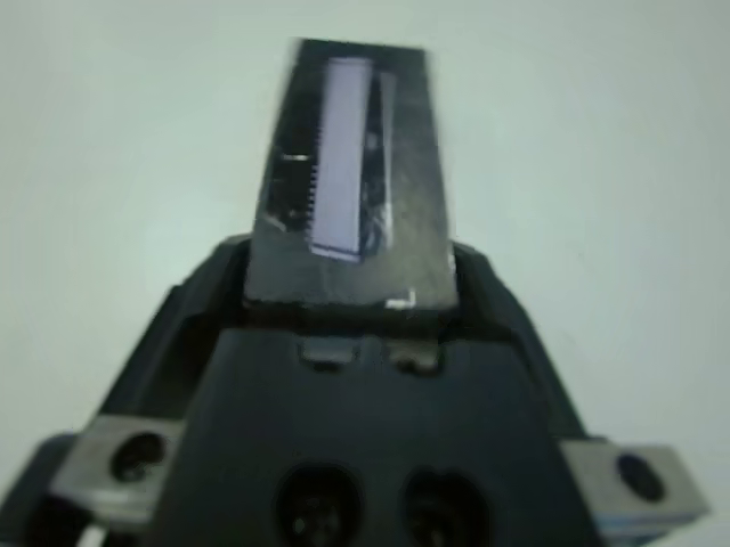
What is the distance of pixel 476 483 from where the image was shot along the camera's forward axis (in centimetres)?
4.2

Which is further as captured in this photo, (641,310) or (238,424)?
(641,310)

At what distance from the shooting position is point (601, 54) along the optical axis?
19.9 cm

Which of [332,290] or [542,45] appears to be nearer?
[332,290]

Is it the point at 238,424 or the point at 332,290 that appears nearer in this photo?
the point at 238,424

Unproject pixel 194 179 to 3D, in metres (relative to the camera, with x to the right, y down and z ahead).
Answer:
(-0.072, -0.045, 0.157)

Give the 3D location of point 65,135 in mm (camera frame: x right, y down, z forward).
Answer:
(-140, -70, 164)

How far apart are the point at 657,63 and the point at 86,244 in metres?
0.328

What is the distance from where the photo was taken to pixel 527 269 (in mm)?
146

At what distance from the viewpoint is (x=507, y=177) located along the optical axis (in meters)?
0.166

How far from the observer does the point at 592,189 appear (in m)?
0.162

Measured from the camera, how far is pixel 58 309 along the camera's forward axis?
0.137 metres

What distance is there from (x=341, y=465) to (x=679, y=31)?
0.334 meters

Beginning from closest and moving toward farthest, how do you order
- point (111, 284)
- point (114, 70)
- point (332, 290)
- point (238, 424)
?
point (238, 424) → point (332, 290) → point (111, 284) → point (114, 70)

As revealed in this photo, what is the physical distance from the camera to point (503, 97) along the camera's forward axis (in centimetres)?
18.7

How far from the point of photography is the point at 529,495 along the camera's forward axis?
0.041 metres

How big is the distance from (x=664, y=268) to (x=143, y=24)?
0.305 m

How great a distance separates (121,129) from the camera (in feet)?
0.544

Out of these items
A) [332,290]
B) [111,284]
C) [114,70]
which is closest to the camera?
[332,290]

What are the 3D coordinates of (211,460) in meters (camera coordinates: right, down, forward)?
(-0.017, 0.023, 0.041)

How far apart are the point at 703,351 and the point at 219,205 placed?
0.710ft

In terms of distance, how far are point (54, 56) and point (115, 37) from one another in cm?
3.6

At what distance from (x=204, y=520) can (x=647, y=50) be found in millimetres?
310
